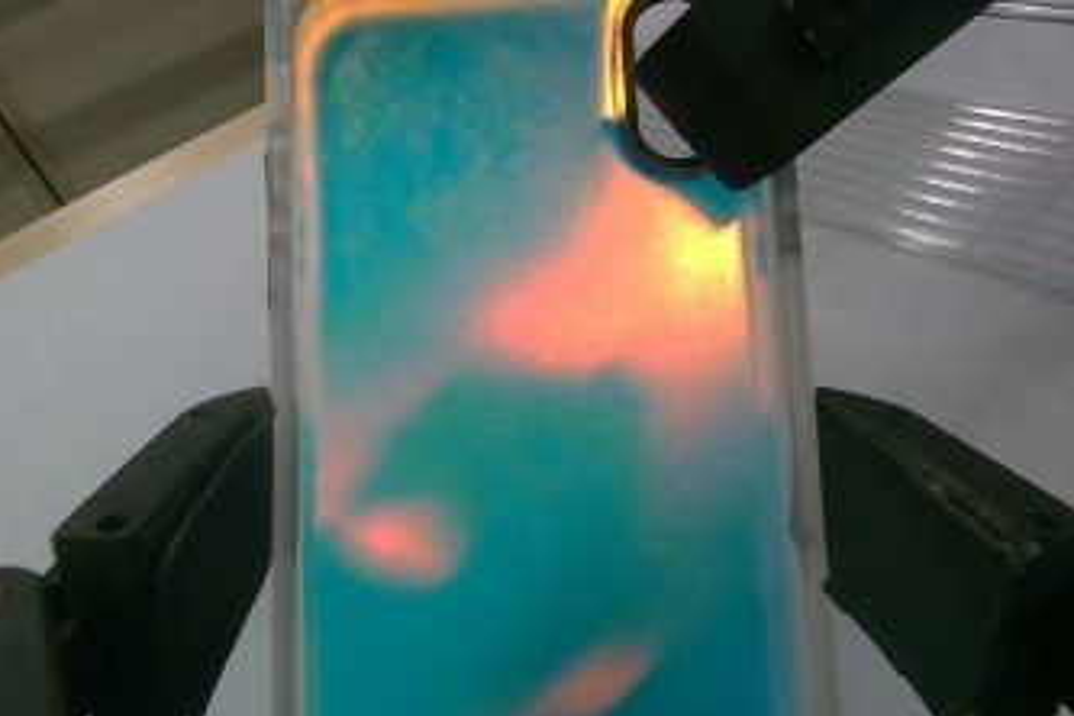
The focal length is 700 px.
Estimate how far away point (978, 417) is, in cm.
17.4
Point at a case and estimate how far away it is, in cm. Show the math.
Pixel: (546, 401)
Edges: (300, 388), (774, 385)
Size in the image = sqrt((774 - 300)^2 + (388 - 385)^2) = 474 px
True size ≈ 5.9 cm
Depth = focal length * true size / size in the image = 700 * 5.9 / 474 = 8.7 cm
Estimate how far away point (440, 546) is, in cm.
8.4
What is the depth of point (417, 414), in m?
0.087
